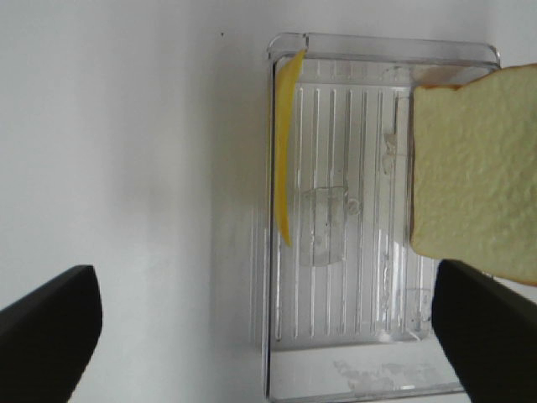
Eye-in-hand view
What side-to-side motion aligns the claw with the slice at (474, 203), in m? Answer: Right: 0.113 m.
